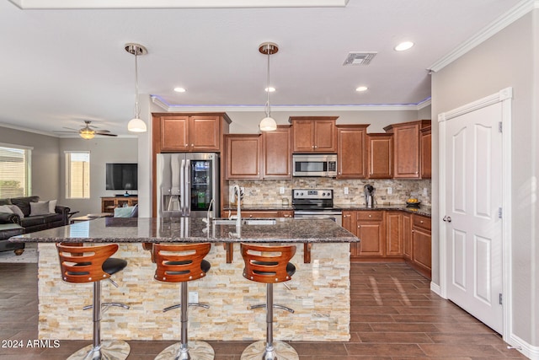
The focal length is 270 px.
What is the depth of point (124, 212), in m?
5.082
